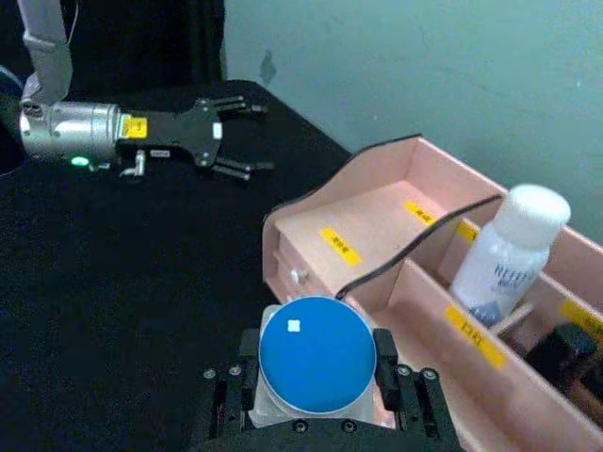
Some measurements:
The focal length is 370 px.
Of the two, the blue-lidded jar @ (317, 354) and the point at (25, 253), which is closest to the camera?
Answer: The blue-lidded jar @ (317, 354).
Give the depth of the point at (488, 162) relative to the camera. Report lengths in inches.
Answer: 17.2 in.
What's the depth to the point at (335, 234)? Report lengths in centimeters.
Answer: 34.5 cm.
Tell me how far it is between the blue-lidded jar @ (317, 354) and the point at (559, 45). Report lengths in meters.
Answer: 0.372 m.
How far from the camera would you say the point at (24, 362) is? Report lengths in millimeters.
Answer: 312 mm.
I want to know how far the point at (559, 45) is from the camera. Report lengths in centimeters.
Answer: 34.0 cm.
